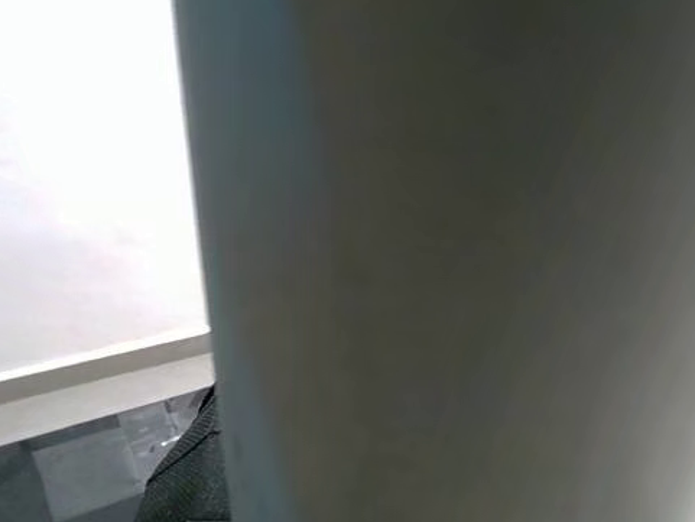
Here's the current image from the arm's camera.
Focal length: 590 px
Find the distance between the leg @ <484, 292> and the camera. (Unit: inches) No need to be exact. 2 inches
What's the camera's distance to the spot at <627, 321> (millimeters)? 64 millimeters
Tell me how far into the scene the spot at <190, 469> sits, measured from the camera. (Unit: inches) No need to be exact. 3 inches
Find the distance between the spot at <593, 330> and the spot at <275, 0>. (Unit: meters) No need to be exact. 0.05 meters
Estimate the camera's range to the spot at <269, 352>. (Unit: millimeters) 61 millimeters
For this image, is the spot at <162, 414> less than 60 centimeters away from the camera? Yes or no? Yes
